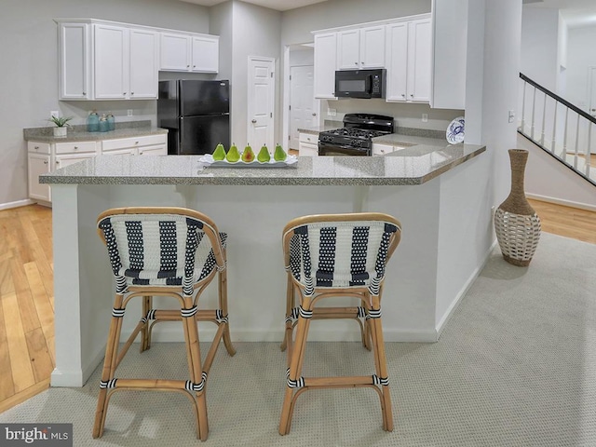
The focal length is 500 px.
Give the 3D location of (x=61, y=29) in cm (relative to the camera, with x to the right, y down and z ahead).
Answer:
(-281, -231, 598)

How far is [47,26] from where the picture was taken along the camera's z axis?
19.5ft

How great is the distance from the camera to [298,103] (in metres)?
10.8

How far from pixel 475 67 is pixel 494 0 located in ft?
1.58

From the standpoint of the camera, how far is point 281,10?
789 centimetres

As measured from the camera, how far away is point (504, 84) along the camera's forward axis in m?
3.98

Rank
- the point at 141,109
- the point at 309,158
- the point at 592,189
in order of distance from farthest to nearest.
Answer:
the point at 141,109 → the point at 592,189 → the point at 309,158

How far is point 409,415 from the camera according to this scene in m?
2.08

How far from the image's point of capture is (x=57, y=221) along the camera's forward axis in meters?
2.21

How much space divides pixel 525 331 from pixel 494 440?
45.3 inches

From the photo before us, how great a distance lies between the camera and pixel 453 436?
195cm

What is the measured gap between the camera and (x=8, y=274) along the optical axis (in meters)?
3.74

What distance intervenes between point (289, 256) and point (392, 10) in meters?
5.34

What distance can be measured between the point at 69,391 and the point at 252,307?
95 centimetres

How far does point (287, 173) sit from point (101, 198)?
3.04 ft

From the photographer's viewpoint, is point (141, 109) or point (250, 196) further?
point (141, 109)

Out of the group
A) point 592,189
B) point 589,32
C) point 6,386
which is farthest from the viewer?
point 589,32

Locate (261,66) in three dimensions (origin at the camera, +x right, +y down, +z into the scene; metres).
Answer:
(-0.58, -2.46, 7.87)

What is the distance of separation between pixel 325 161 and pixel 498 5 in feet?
6.67

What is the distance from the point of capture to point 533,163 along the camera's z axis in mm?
6453

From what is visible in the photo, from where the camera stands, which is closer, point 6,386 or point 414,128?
point 6,386

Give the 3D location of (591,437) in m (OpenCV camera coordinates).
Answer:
(1.14, 0.83, 1.95)

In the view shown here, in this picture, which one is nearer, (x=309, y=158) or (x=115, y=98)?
(x=309, y=158)
